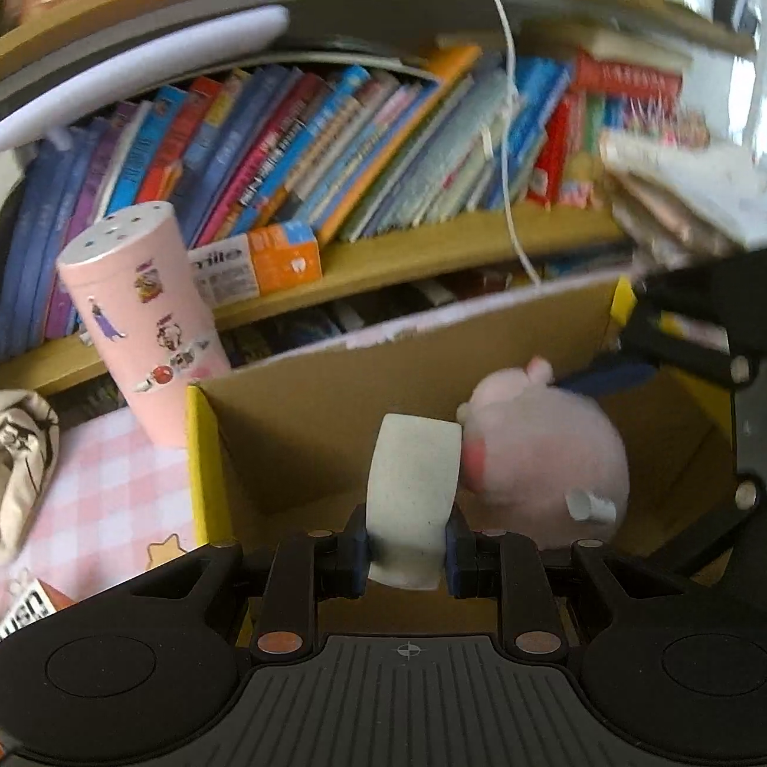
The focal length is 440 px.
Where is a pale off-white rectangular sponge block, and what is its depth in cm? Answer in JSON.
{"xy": [413, 490], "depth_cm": 13.5}
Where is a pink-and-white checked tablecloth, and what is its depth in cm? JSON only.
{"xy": [109, 472], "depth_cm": 28.3}
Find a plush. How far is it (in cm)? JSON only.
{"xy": [546, 466], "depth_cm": 15.5}
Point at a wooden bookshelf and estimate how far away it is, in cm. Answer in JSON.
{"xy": [439, 248], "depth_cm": 40.1}
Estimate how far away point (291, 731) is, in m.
0.04
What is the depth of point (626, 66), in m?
0.36
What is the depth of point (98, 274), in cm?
18.8
